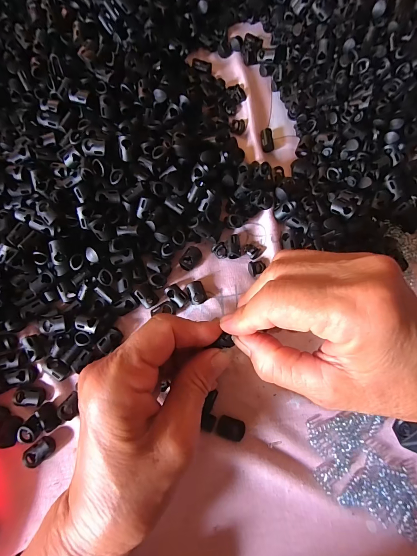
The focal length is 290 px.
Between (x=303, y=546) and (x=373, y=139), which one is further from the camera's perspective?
(x=373, y=139)

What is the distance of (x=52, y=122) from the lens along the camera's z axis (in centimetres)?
26.2

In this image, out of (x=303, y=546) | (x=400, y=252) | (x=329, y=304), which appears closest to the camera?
(x=329, y=304)

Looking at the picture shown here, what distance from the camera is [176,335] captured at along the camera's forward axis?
165 millimetres

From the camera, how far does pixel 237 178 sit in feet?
0.84

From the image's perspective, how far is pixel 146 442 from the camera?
0.473ft

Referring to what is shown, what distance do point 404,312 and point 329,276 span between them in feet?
0.12

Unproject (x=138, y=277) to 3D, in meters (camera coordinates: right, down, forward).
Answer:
(-0.058, 0.000, 0.240)

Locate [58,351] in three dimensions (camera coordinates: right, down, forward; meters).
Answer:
(-0.117, 0.057, 0.225)

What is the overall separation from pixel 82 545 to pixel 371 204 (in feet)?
1.00

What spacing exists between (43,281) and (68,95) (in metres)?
0.17

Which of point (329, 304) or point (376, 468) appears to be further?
point (376, 468)

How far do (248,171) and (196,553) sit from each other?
1.047 feet

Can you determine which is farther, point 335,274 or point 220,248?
point 220,248

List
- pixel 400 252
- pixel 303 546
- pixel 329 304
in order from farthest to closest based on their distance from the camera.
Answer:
pixel 400 252
pixel 303 546
pixel 329 304

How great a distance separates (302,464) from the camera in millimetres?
222

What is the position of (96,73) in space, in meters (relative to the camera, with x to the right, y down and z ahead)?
(-0.098, -0.180, 0.255)

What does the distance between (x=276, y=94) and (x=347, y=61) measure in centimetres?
6.7

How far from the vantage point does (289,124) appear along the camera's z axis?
0.949ft

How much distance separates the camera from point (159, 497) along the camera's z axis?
0.466ft

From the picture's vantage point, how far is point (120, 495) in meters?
0.14

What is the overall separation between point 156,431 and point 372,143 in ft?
0.96

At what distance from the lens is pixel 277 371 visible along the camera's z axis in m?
0.16
